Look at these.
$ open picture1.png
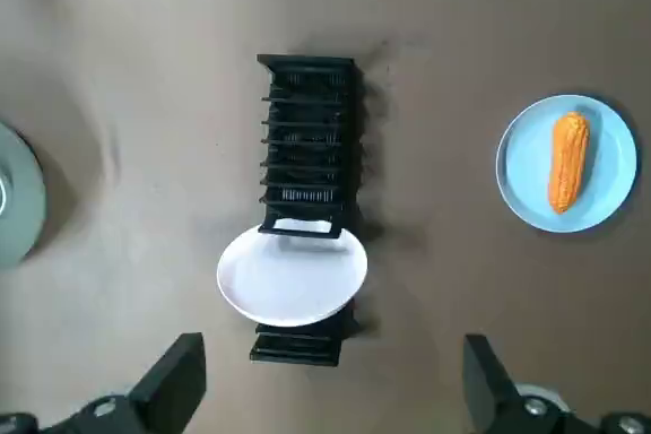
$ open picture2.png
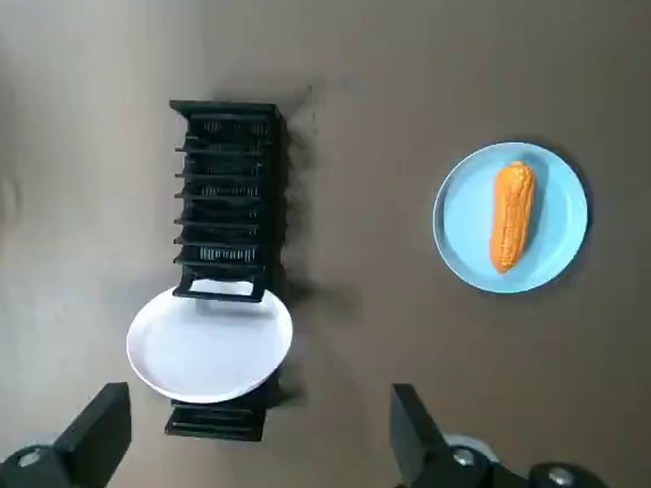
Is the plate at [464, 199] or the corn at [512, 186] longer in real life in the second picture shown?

The plate.

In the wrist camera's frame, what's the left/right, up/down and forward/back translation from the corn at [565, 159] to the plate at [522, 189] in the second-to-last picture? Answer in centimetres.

3.9 centimeters left, 3.8 centimeters down, 4.5 centimeters forward.

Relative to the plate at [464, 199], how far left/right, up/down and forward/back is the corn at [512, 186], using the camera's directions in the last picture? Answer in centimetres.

3.8 centimeters right, 1.3 centimeters up, 4.5 centimeters back.

